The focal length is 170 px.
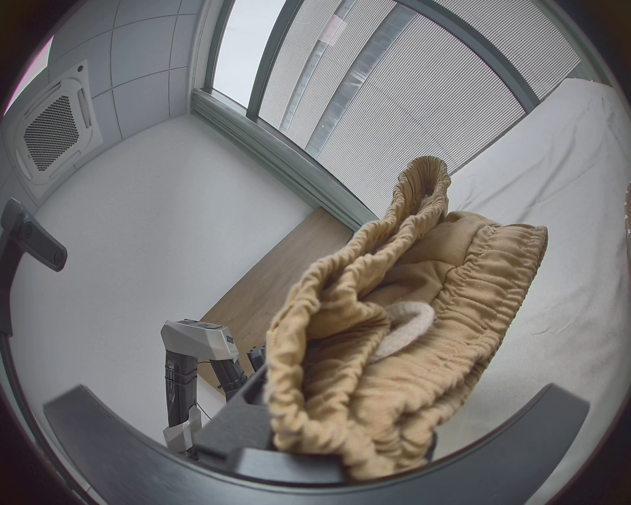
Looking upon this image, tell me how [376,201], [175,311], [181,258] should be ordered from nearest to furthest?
[175,311] → [181,258] → [376,201]

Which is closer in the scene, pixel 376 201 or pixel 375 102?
pixel 375 102

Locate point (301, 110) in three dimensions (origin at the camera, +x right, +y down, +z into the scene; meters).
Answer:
(-0.107, -1.157, 1.137)

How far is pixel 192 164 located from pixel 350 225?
4.924 ft

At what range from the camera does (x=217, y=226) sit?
3.642 feet

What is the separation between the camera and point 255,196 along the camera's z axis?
4.414ft

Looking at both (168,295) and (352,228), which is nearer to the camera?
(168,295)

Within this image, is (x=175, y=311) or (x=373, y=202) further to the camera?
(x=373, y=202)

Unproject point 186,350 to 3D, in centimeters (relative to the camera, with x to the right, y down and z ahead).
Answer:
(-24.0, 18.2, 24.5)

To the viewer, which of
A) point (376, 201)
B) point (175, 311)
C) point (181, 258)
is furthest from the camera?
point (376, 201)

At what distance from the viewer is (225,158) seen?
135.6 centimetres

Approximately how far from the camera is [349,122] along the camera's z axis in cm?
102.7

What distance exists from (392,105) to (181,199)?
160.4 cm

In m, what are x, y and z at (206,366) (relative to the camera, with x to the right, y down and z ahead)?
(-0.571, 0.593, 0.698)

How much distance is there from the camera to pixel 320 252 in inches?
50.27

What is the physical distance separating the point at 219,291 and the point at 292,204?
93.0 centimetres

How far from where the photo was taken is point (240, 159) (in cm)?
142.2

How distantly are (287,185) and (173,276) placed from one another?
1184mm

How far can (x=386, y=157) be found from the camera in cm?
105.9

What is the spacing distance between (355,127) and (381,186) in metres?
0.49

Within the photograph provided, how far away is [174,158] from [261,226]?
107.2 centimetres

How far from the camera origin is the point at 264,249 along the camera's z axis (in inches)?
47.13

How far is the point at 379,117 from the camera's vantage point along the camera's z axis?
2.954ft
